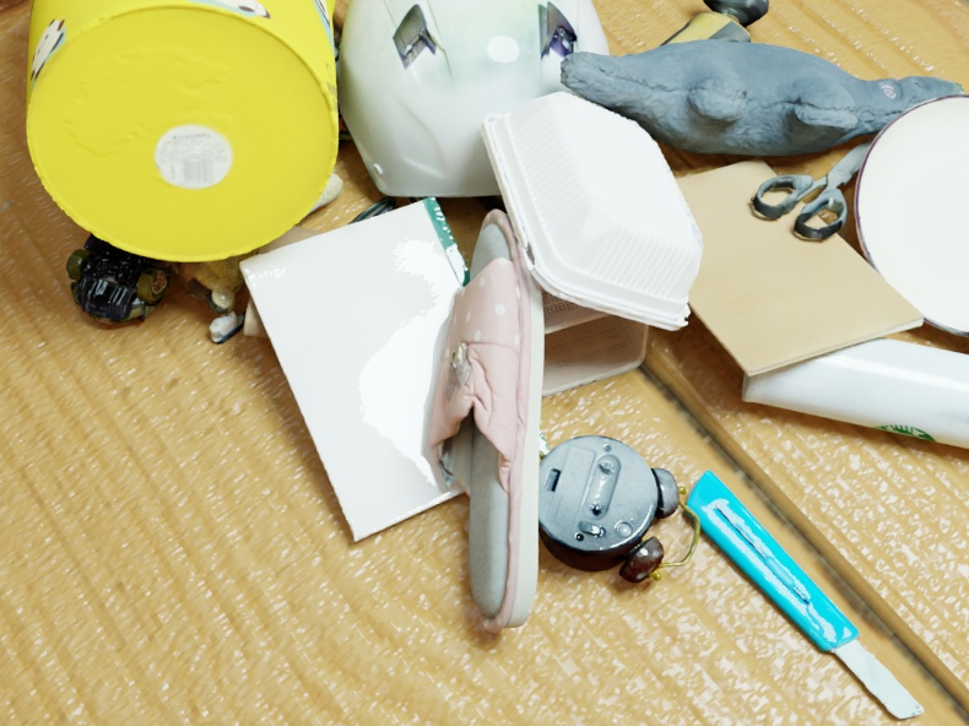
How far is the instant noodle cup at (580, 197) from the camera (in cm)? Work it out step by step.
Opposite edges: (560, 91), (650, 326)
Actual span across the line of sight ≈ 17.1 cm
Span in pixels = √((650 - 560)² + (326 - 91)²) = 252 px
Focal length ≈ 1130 px
Depth = focal length · actual span / span in pixels = 1130 · 17.1 / 252 = 76.7 cm
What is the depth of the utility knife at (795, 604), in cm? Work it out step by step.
Opposite edges: (694, 485), (907, 718)
Actual span across the line of sight ≈ 20.8 cm
Span in pixels = √((907 - 694)² + (718 - 485)²) = 316 px
Depth = focal length · actual span / span in pixels = 1130 · 20.8 / 316 = 74.4 cm
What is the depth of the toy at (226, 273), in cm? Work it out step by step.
Opposite edges: (176, 282), (343, 189)
Actual span across the line of sight ≈ 14.6 cm
Span in pixels = √((343 - 176)² + (282 - 189)²) = 191 px
Depth = focal length · actual span / span in pixels = 1130 · 14.6 / 191 = 86.4 cm
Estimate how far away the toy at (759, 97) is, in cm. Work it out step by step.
Opposite edges: (561, 69), (961, 91)
Actual span across the line of sight ≈ 31.5 cm
Span in pixels = √((961 - 561)² + (91 - 69)²) = 401 px
Depth = focal length · actual span / span in pixels = 1130 · 31.5 / 401 = 88.8 cm
